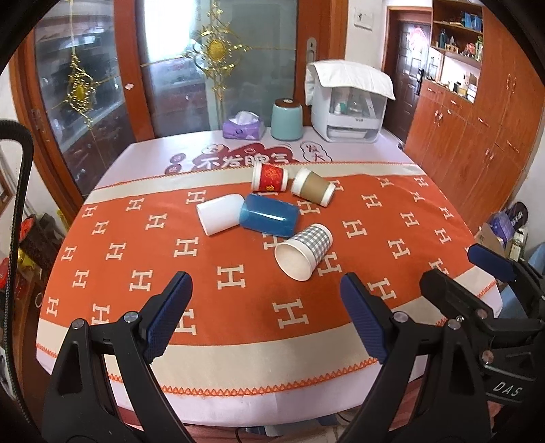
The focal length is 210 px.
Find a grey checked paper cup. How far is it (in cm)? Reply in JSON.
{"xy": [299, 254], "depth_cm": 31.6}
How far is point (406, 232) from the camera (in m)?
0.411
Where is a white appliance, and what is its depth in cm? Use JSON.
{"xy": [347, 96], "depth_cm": 60.0}
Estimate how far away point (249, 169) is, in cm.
57.0
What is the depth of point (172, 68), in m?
0.584
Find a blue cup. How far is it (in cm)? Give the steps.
Location: (262, 214)
Edges: (241, 208), (295, 223)
Apparent span = sqrt((295 - 241)^2 + (223 - 208)^2) = 56 px
Physical span ≈ 10.2 cm
Distance = focal length * physical span / apparent span = 210 * 10.2 / 56 = 38.2 cm
